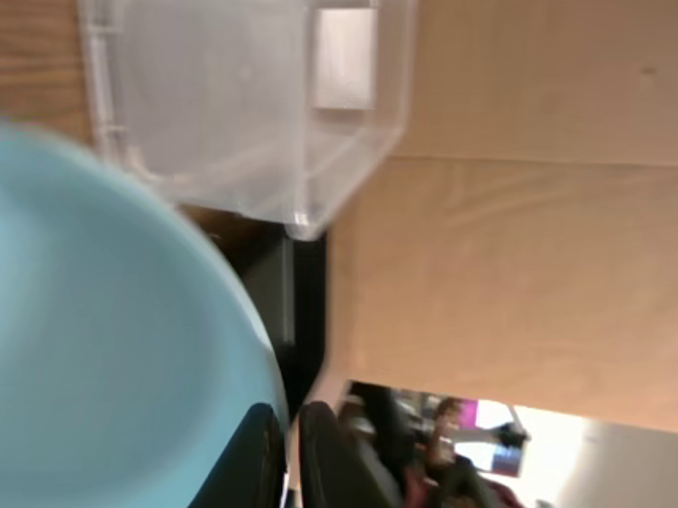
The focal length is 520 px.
| pixel <115, 445> distance to camera | 11.9 centimetres |
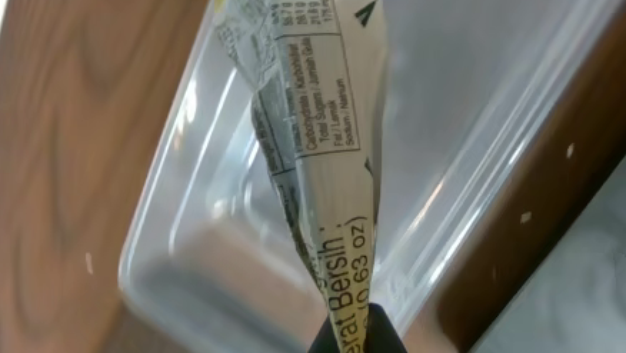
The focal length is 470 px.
| pixel <389, 109> distance to camera | 27.7 centimetres |
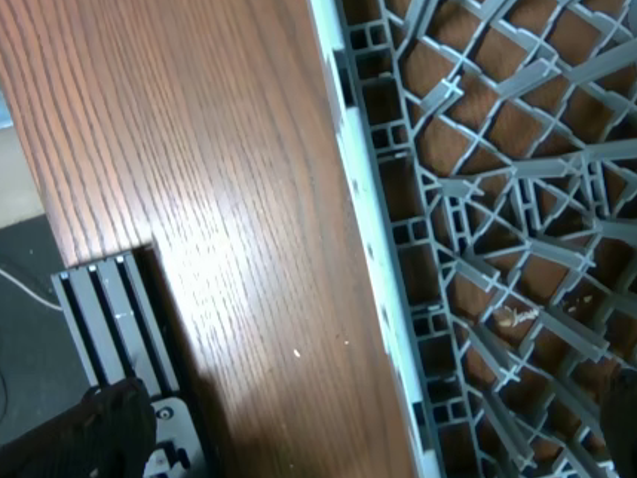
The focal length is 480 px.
| pixel <422, 426> distance to camera | 26.6 centimetres |
